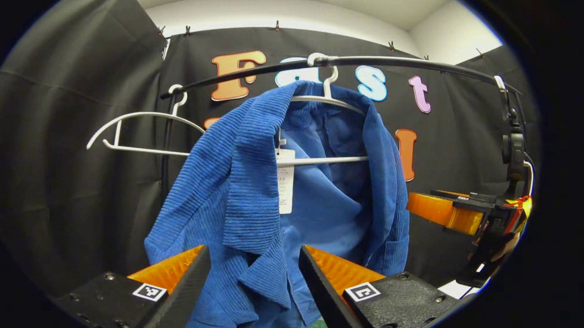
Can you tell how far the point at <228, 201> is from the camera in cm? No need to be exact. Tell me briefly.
The point at <228, 201> sits about 16 centimeters away.
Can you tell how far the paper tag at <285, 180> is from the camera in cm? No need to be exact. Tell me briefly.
The paper tag at <285, 180> sits about 24 centimeters away.
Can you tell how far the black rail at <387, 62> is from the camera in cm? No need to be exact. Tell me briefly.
The black rail at <387, 62> sits about 23 centimeters away.
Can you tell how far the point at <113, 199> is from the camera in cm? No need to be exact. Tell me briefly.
The point at <113, 199> sits about 46 centimeters away.
